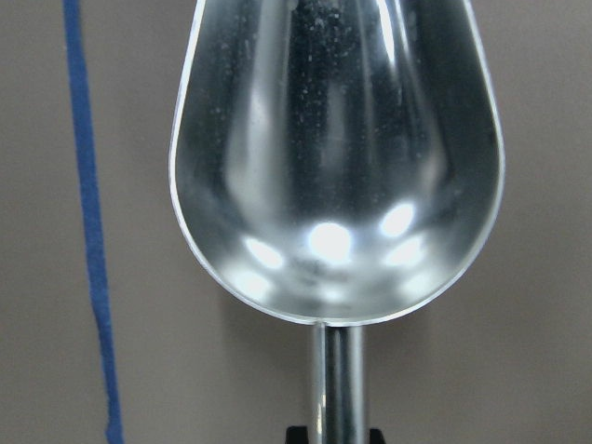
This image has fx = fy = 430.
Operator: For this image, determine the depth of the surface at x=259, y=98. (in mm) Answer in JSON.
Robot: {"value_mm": 163}
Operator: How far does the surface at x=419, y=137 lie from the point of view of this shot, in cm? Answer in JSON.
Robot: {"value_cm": 16.2}
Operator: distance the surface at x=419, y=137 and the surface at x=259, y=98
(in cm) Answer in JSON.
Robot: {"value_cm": 6.2}
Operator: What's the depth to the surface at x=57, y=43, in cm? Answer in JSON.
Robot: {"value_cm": 21.4}
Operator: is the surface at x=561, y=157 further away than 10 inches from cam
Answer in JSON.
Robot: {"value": false}
